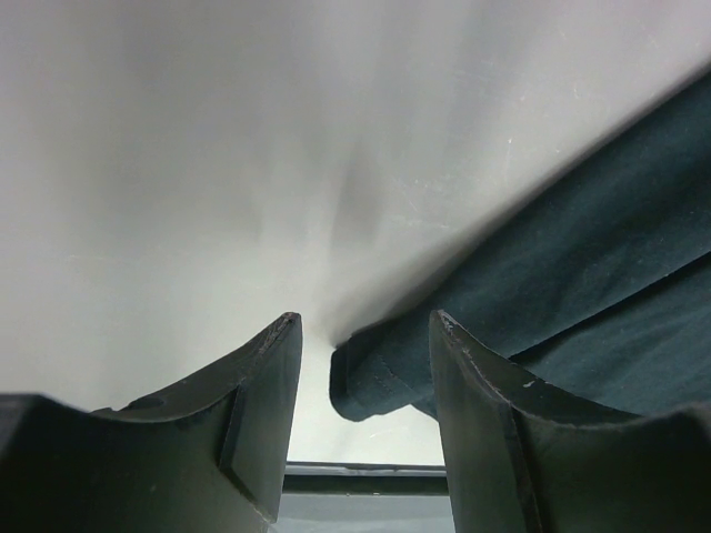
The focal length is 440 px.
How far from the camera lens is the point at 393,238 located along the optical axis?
0.578ft

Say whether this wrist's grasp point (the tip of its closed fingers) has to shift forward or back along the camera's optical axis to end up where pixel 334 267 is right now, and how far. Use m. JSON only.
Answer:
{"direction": "forward", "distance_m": 0.033}

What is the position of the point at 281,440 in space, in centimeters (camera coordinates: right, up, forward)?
(-2.2, -4.7, 11.7)

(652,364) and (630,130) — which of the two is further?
(652,364)

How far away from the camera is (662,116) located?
0.15 metres

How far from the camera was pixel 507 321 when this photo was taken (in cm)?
18.2

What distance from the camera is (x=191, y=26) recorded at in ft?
0.40

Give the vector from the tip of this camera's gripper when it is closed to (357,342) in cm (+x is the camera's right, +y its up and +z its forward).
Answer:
(-0.3, -1.6, 5.1)

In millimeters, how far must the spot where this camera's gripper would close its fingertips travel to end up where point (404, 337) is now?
37

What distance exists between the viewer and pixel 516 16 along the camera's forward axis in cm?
13.1

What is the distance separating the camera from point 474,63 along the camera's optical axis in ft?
0.45

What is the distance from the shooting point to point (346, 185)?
15.9 cm

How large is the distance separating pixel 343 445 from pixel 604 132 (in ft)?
0.73

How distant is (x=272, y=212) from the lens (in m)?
0.16

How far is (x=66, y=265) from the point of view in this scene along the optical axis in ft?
0.55

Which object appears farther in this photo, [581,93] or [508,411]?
[581,93]

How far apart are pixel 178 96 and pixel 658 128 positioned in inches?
6.47

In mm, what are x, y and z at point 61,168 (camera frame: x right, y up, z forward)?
(-100, 33, 143)

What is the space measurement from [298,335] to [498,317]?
0.09 metres

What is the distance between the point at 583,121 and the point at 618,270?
61 mm

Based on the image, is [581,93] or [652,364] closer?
[581,93]

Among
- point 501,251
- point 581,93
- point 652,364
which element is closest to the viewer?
point 581,93

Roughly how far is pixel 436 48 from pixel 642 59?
71mm

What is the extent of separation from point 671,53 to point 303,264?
150 mm

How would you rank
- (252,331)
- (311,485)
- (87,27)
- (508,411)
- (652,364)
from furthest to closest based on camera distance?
1. (311,485)
2. (652,364)
3. (252,331)
4. (87,27)
5. (508,411)

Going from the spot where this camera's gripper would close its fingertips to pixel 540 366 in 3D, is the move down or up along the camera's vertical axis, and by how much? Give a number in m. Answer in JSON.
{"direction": "down", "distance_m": 0.033}

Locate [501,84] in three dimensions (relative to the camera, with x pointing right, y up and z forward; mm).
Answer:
(46, 60, 143)
